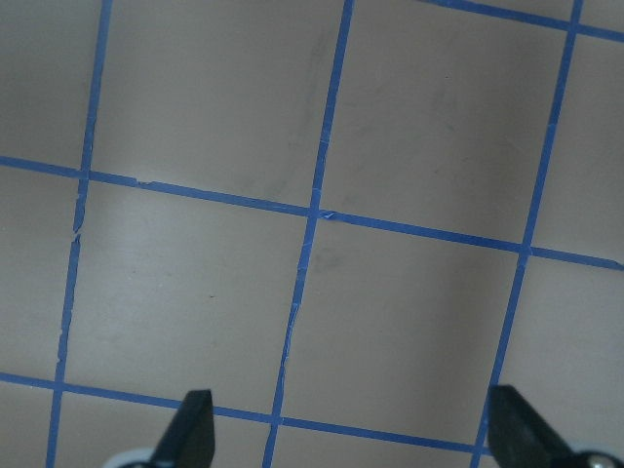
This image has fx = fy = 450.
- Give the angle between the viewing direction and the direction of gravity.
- 5°
